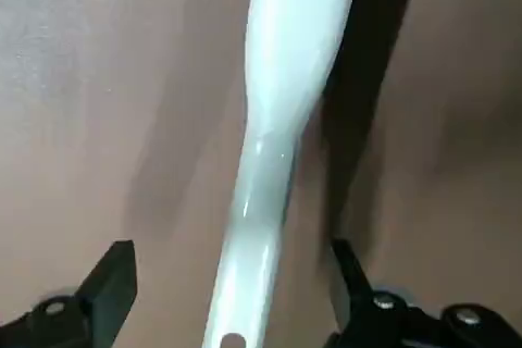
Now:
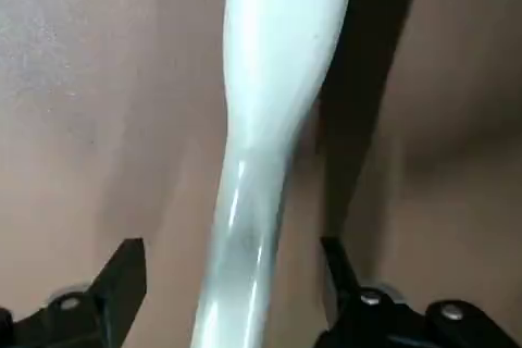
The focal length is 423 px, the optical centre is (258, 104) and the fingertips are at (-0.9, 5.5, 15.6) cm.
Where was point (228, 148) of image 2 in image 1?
[248, 135]
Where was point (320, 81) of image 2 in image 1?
[327, 72]
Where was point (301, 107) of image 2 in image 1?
[311, 94]
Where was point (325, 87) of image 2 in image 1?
[331, 79]
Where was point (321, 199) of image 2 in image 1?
[323, 195]
